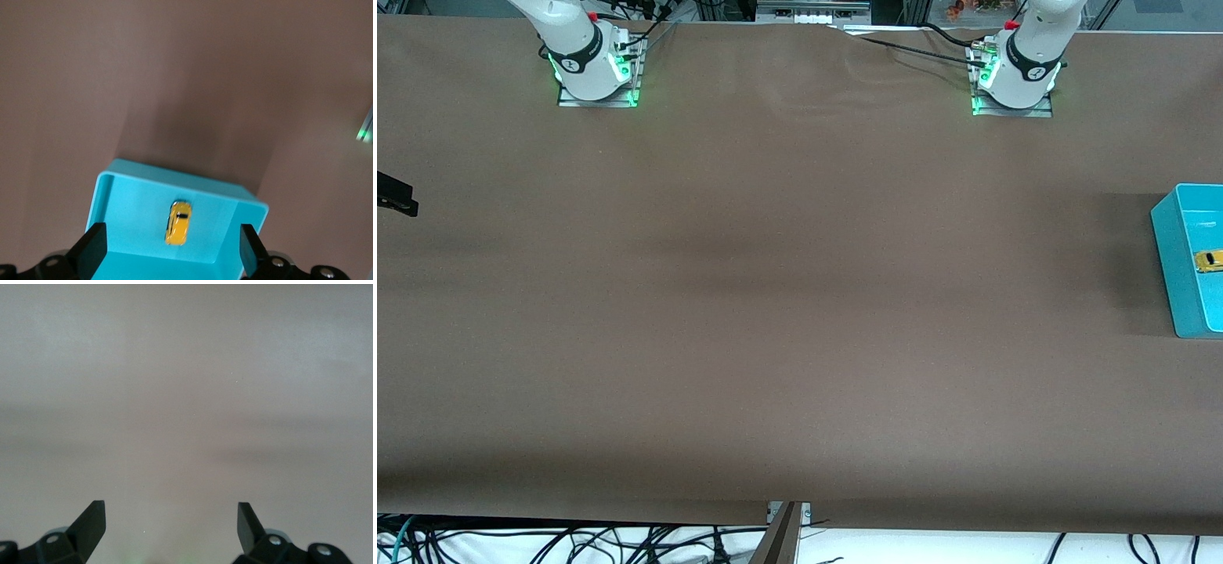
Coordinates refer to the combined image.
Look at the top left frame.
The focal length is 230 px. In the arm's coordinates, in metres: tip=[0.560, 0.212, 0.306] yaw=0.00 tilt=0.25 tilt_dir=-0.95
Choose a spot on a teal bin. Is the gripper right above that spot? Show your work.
Teal bin: at (175, 176)
Going straight down, the gripper lands at: (160, 131)
Gap right in the image ≈ 0.023 m
Gap up in the image ≈ -0.081 m
Image right, in the arm's axes = (cos(yaw), sin(yaw)) = (cos(0.00), sin(0.00)) = (1.000, 0.000)
Image up, in the arm's axes = (-sin(yaw), cos(yaw)) = (0.000, 1.000)
Move = gap right × image right + gap up × image up = 0.023 × (1.000, 0.000) + (-0.081) × (0.000, 1.000) = (0.023, -0.081) m
New position = tip + move = (0.560, 0.212) + (0.023, -0.081) = (0.583, 0.131) m
Distance to move = √(0.023² + (-0.081)²) = 0.084 m
Lined up (within 0.02 m)? 0.084 ≥ 0.02, so no
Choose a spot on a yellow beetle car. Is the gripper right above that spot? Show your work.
Yellow beetle car: at (178, 221)
Going straight down, the gripper lands at: (160, 131)
Gap right in the image ≈ 0.025 m
Gap up in the image ≈ -0.189 m
Image right, in the arm's axes = (cos(yaw), sin(yaw)) = (cos(0.00), sin(0.00)) = (1.000, 0.000)
Image up, in the arm's axes = (-sin(yaw), cos(yaw)) = (0.000, 1.000)
Move = gap right × image right + gap up × image up = 0.025 × (1.000, 0.000) + (-0.189) × (0.000, 1.000) = (0.025, -0.189) m
New position = tip + move = (0.560, 0.212) + (0.025, -0.189) = (0.585, 0.023) m
Distance to move = √(0.025² + (-0.189)²) = 0.191 m
Lined up (within 0.02 m)? 0.191 ≥ 0.02, so no
